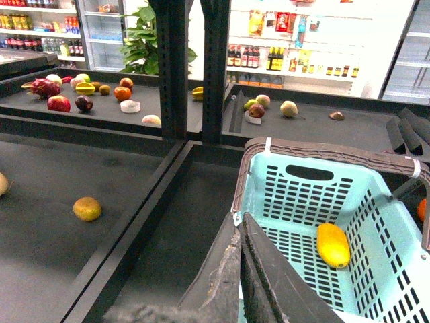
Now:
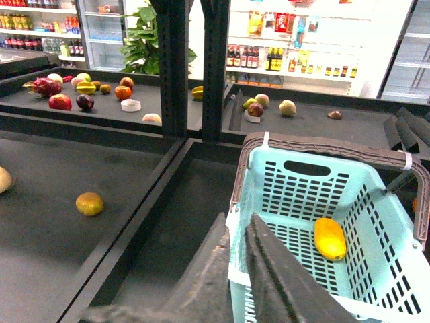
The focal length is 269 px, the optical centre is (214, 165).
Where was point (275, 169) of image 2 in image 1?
[276, 174]
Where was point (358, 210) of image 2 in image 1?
[362, 217]
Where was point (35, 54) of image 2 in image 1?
[34, 55]
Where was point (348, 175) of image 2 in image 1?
[352, 180]
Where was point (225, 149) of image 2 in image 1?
[225, 151]
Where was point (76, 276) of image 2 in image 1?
[72, 285]
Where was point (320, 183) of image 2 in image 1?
[323, 188]
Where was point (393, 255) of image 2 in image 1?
[400, 265]
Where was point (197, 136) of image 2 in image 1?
[197, 138]
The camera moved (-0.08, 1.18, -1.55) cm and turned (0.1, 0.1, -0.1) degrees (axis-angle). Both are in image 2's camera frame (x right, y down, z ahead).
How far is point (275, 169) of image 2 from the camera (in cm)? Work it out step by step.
Same point in image 1: (276, 174)
Lens distortion: small
Without the rotation = (276, 174) rotated by (-0.1, -0.1, 0.1) degrees = (275, 175)
Shift in y = 175 - 169 = 6 px, too small to triangulate
Depth ≈ 64.9 cm
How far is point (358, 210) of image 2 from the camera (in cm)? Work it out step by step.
Same point in image 1: (362, 217)
Lens distortion: small
Without the rotation = (362, 217) rotated by (-0.1, -0.1, 0.1) degrees = (361, 218)
Shift in y = 218 - 210 = 8 px, too small to triangulate
Depth ≈ 58.3 cm
